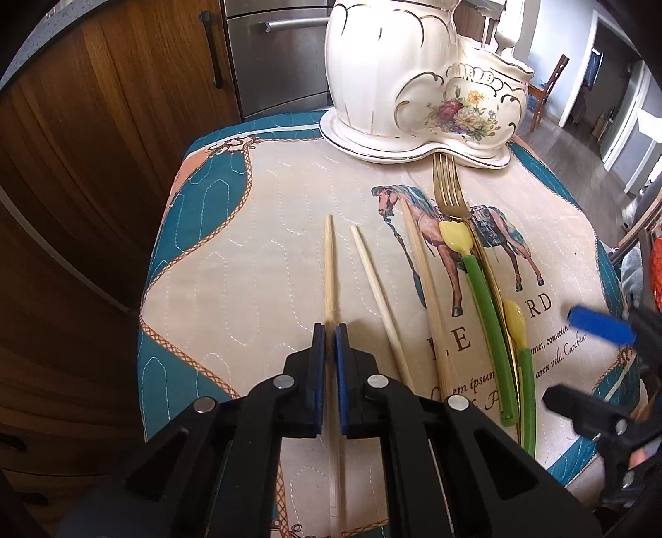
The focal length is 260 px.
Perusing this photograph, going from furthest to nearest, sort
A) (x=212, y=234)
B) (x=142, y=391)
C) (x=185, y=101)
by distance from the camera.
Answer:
1. (x=185, y=101)
2. (x=212, y=234)
3. (x=142, y=391)

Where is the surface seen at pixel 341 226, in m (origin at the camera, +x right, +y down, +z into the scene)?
(0.009, -0.029, 0.160)

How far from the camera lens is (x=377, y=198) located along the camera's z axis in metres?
0.172

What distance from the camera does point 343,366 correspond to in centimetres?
8.7

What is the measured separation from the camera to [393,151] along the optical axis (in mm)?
169

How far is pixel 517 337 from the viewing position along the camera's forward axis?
0.374 ft

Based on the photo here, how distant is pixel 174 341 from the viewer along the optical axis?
11.9 centimetres

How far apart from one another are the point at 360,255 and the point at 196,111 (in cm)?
39.9

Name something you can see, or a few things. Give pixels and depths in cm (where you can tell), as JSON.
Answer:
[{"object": "horse-print cloth", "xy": [257, 265], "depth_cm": 14.5}, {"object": "gold fork", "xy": [447, 186], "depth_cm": 18.0}, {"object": "steel appliance", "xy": [277, 54]}, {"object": "white ceramic holder", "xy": [413, 83], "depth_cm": 11.4}, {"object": "wooden chopstick", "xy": [329, 265], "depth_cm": 14.6}]

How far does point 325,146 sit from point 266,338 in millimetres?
164

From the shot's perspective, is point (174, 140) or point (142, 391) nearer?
point (142, 391)

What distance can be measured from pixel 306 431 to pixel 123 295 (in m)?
0.642

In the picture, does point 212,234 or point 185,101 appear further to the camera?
point 185,101

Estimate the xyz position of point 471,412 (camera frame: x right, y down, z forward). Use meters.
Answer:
(0.043, 0.042, 0.059)

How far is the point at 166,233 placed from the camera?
156mm

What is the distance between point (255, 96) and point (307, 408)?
49.6 cm

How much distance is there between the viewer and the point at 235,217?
0.162 meters

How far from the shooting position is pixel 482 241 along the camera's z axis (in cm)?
15.7
